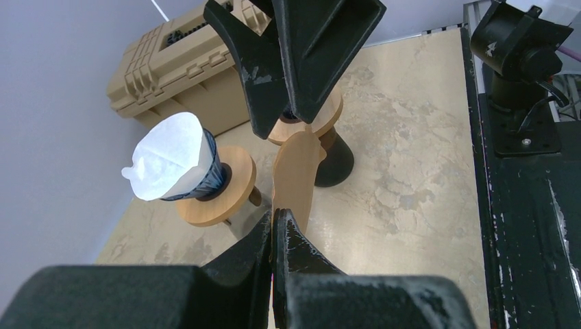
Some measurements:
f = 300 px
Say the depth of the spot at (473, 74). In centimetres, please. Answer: 50.6 cm
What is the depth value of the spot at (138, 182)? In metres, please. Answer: 0.323 m
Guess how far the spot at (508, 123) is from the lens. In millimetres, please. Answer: 407 mm
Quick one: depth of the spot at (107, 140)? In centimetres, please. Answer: 66.9 cm
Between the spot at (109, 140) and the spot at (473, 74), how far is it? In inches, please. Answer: 30.0 in
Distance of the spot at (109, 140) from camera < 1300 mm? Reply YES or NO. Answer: YES
